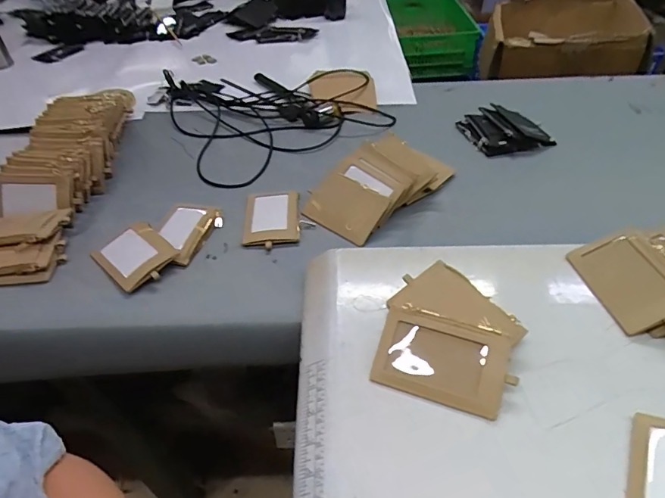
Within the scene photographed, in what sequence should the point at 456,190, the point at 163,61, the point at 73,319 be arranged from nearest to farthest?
the point at 73,319
the point at 456,190
the point at 163,61

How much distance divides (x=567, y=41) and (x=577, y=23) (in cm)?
46.3

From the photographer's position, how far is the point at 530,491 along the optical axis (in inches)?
13.43

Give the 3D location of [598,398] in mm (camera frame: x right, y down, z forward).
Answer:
(229, 128, 387)

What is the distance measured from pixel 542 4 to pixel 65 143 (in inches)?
61.01

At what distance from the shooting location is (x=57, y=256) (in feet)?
1.84

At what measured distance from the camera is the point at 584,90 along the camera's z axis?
2.741 feet

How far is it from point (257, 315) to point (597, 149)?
2.178ft

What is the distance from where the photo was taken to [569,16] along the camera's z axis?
1563 millimetres

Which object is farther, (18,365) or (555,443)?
(18,365)

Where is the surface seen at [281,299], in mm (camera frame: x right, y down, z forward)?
(-59, 58, 522)

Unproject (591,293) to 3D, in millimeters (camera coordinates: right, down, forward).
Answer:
(268, 46, 465)

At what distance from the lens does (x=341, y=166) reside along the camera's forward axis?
0.67 metres

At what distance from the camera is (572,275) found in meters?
0.48

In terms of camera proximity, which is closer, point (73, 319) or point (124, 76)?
point (73, 319)

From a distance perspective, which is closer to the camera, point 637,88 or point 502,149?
point 502,149

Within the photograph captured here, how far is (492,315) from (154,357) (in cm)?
38.4

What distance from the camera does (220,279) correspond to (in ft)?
1.83

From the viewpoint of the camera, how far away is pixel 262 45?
1070 mm

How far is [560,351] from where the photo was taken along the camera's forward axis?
0.42 meters

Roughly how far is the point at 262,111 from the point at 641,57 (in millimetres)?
1106

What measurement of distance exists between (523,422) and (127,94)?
0.84 m

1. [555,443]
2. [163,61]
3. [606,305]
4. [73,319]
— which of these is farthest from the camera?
[163,61]
